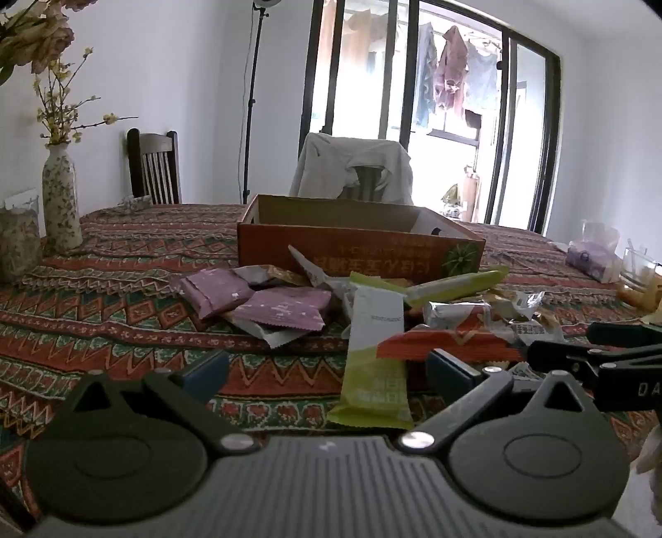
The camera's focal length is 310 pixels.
Operator: Which has the lower depth value, the spot at pixel column 238, row 151 or the cardboard box @ column 360, row 248?
Robot: The cardboard box @ column 360, row 248.
Operator: Estimate depth: the spot at pixel column 170, row 141. (in mm) A rough figure will do. Spell it out.
Robot: One thousand sixty-four millimetres.
Operator: Of the spot at pixel column 220, row 188 and the spot at pixel column 327, row 501, which one is farther from the camera?
Robot: The spot at pixel column 220, row 188.
